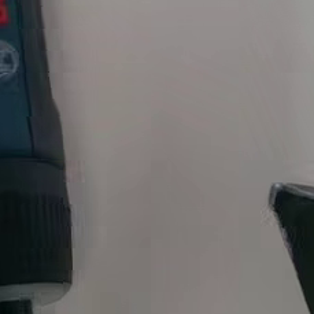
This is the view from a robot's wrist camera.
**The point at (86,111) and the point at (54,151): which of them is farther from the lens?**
point at (86,111)

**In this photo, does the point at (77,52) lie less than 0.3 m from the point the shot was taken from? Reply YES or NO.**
YES.

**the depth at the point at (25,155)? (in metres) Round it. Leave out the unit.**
0.14

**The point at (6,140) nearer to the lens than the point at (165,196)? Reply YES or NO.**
YES.

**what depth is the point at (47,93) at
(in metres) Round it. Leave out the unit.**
0.15

